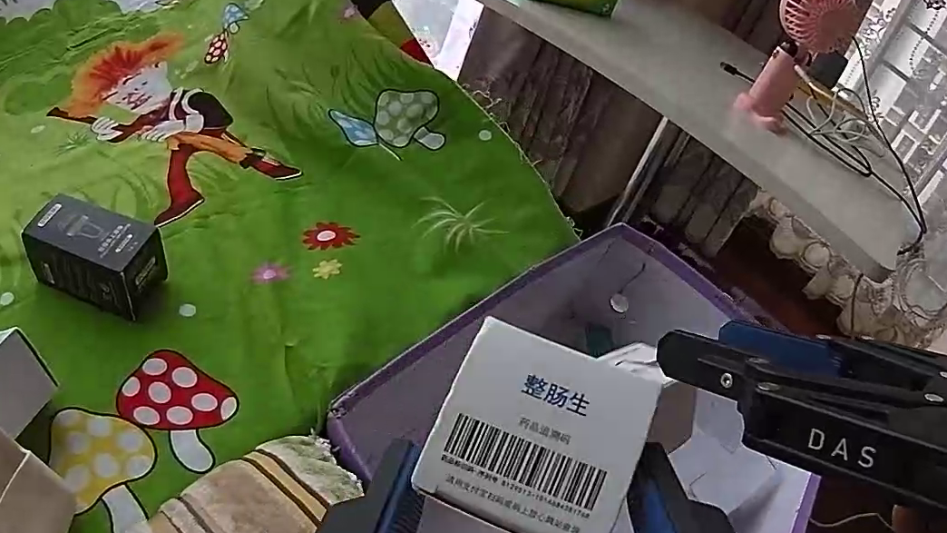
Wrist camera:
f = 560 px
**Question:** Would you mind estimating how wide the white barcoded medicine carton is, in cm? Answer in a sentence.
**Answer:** Edge to edge, the white barcoded medicine carton spans 3.8 cm.

